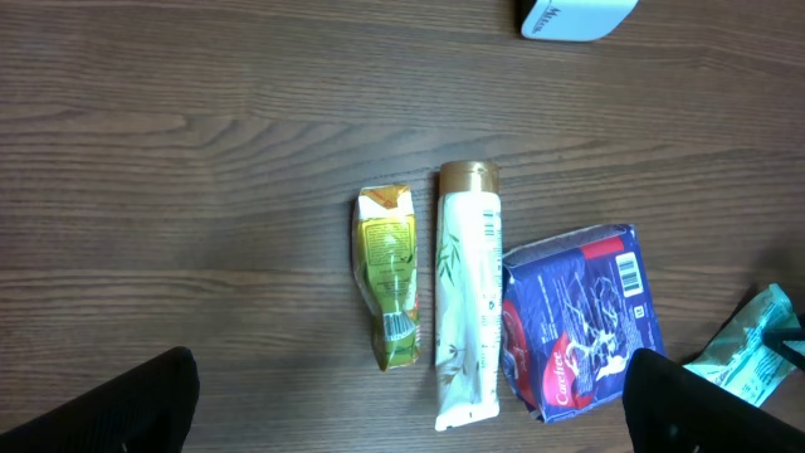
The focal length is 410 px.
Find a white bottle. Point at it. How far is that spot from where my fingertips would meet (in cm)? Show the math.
Where the fingertips would meet: pixel (399, 372), depth ≈ 9.5 cm
White bottle: pixel (468, 268), depth ≈ 30.6 cm
Ahead = object depth − fingertip depth = 30.6 − 9.5 = 21.1 cm
Right of the fingertips ≈ 4.9 cm
Down from the fingertips ≈ -0.3 cm
Distance = √(ahead² + right² + down²) = √(21.1² + 4.9² + (-0.3)²) = 21.7 cm
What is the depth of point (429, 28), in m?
0.363
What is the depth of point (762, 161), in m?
0.415
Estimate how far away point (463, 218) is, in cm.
30.9
